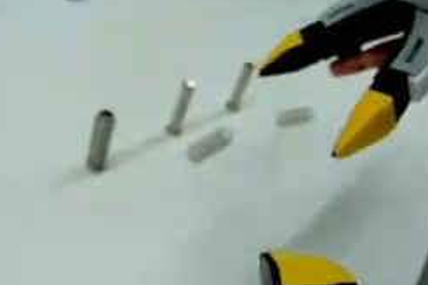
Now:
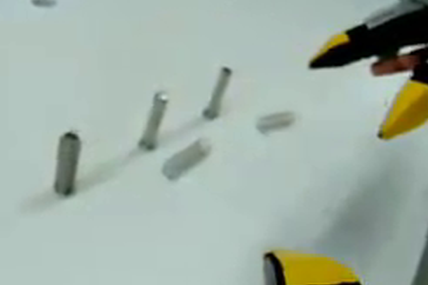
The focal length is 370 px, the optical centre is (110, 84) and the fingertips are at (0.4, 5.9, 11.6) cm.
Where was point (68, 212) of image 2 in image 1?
[96, 191]
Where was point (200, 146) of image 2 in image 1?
[223, 135]
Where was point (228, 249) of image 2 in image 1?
[244, 241]
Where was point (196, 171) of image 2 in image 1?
[219, 158]
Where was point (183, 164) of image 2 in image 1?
[207, 149]
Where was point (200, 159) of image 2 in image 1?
[223, 146]
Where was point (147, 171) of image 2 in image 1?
[172, 154]
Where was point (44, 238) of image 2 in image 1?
[73, 211]
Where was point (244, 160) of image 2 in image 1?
[264, 151]
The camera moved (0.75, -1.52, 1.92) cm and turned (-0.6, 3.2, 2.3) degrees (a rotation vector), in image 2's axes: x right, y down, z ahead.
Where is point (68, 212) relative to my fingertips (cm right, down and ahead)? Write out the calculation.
Match in image 1: (96, 191)
Lens distortion: too large to triangulate
Depth: about 26.3 cm
Right of the camera: about -3.1 cm
Down from the camera: about 9.6 cm
Offset = (right, down, depth) - fingertips = (-3.1, 9.6, 26.3) - (0.4, 5.9, 11.6) = (-3.5, 3.7, 14.7) cm
Would the fingertips close on that exact spot? no
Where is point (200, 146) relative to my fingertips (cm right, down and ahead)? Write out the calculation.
Match in image 1: (223, 135)
Lens distortion: small
Without the rotation = (223, 135) rotated by (0.6, -3.2, -2.3) degrees = (202, 126)
Disparity in y = 126 - 146 = -20 px
Pixels from centre = 126 - 84 = 42 px
Depth = (focal length * move down - pixels from centre * move ahead) / disparity = (370 * (-1.52) - 42 * 1.92) / (-20) = (-562.4 - 80.64) / (-20) = -643.04 / (-20) = 32.2 cm
Right of the camera: about 8.1 cm
Down from the camera: about 5.6 cm
Offset = (right, down, depth) - fingertips = (8.1, 5.6, 32.2) - (0.4, 5.9, 11.6) = (7.7, -0.3, 20.6) cm
Would the fingertips close on that exact spot? no
